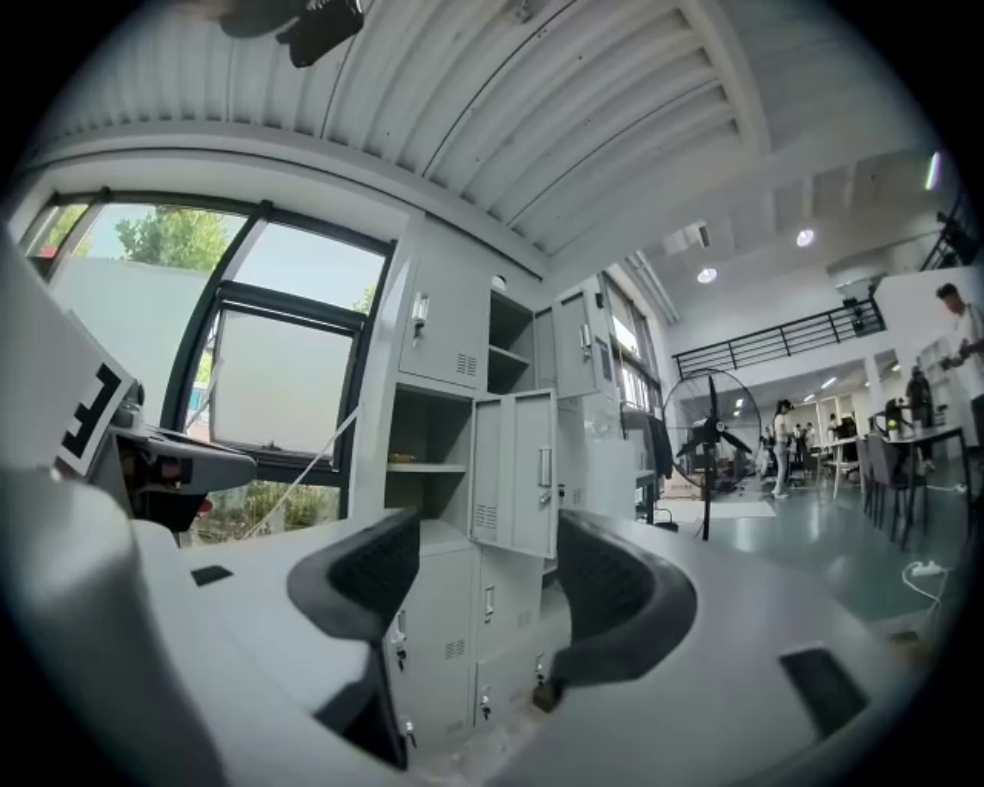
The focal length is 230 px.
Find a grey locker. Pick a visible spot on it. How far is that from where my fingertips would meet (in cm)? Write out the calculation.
Where the fingertips would meet: pixel (476, 511), depth ≈ 10.7 cm
Grey locker: pixel (514, 438), depth ≈ 60.9 cm
Ahead = object depth − fingertip depth = 60.9 − 10.7 = 50.2 cm
Right of the fingertips ≈ 6.9 cm
Down from the fingertips ≈ 4.6 cm
Total distance = √(ahead² + right² + down²) = √(50.2² + 6.9² + 4.6²) = 50.9 cm
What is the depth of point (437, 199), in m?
1.162
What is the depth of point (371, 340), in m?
1.153
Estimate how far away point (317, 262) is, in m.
1.092
